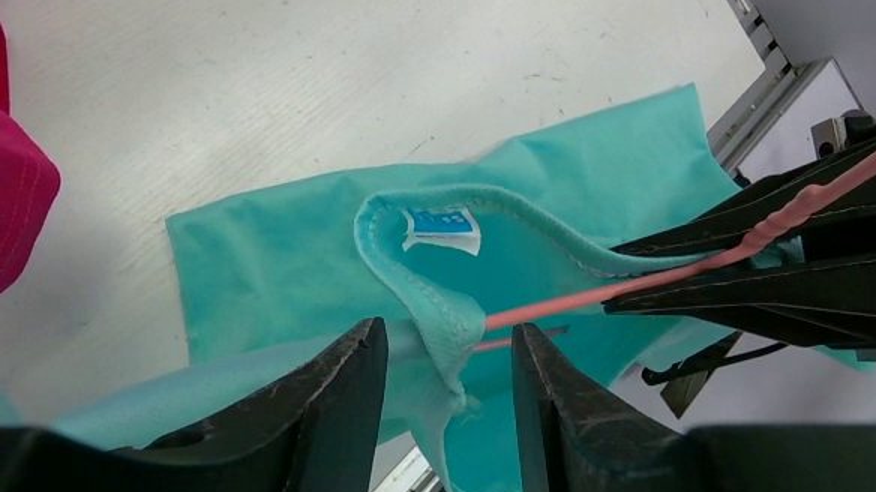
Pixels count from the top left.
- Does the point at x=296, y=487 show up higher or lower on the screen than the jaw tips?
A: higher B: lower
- B
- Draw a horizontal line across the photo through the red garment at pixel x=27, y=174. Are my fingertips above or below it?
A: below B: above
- A
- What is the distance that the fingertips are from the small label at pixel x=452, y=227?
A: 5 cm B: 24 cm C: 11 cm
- A
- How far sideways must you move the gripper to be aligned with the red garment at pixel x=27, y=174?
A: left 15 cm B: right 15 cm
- A
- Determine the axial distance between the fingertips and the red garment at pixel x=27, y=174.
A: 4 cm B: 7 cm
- B
